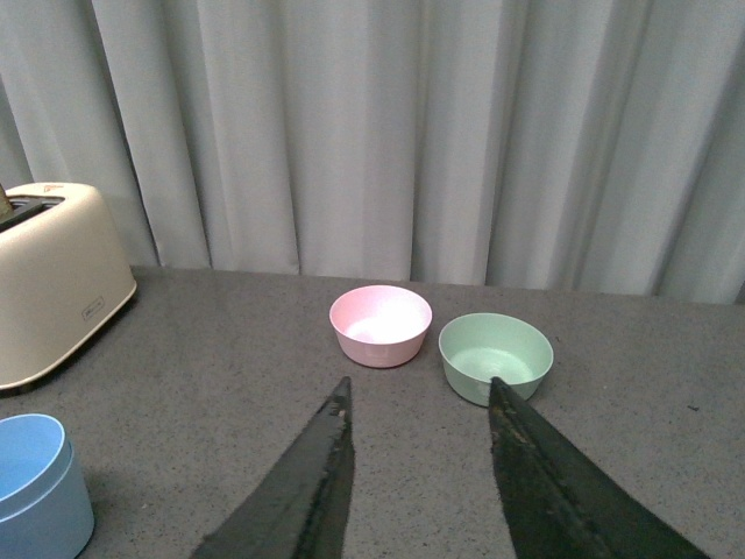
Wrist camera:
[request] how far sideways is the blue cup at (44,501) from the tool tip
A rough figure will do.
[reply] For the blue cup at (44,501): 225 millimeters left.
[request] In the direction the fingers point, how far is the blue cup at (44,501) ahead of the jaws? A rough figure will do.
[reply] Still 114 millimeters.
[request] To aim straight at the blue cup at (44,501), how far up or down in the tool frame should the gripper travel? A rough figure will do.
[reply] That's 206 millimeters down, gripper frame.
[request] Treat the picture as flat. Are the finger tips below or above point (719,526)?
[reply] The finger tips appear above point (719,526) in the picture.
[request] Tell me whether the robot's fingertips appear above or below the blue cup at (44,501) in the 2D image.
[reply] In the 2D image, the robot's fingertips are above the blue cup at (44,501).
